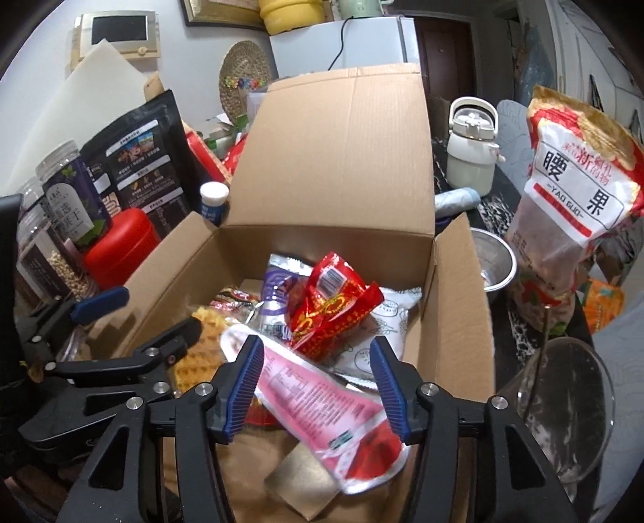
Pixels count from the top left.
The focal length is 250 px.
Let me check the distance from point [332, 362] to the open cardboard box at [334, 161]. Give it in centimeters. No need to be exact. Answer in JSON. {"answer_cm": 19}
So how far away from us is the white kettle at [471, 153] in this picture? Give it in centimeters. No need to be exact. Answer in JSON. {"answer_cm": 33}
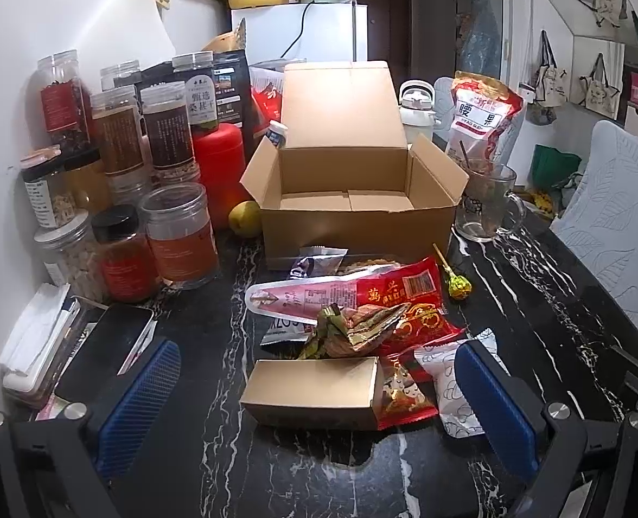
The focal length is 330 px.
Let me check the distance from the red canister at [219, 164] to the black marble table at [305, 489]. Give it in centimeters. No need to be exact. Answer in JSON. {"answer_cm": 41}
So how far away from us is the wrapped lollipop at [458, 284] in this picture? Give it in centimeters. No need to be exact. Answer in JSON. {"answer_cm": 36}
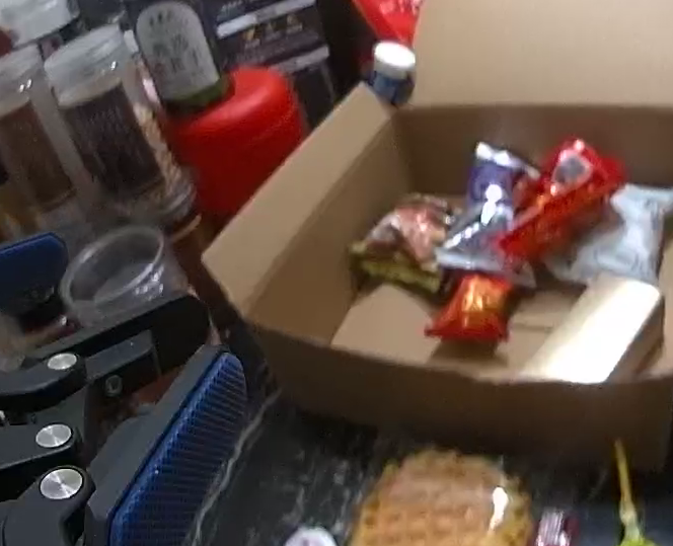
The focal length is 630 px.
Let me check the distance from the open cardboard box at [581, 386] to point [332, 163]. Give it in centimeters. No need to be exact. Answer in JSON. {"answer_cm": 25}
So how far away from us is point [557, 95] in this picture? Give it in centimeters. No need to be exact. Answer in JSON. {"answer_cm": 42}
